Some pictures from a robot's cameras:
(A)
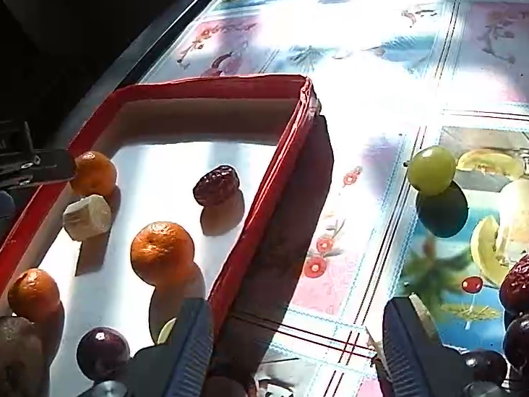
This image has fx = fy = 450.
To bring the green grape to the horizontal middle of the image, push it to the left.
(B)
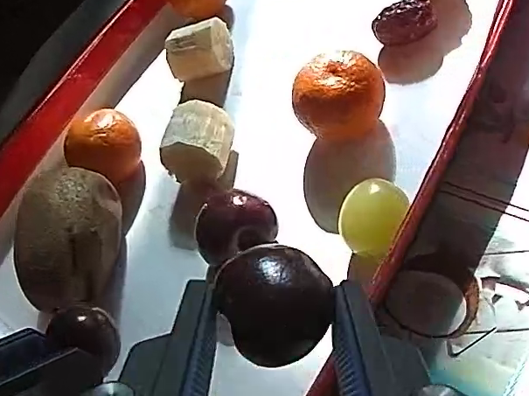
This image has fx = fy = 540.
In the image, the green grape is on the right.
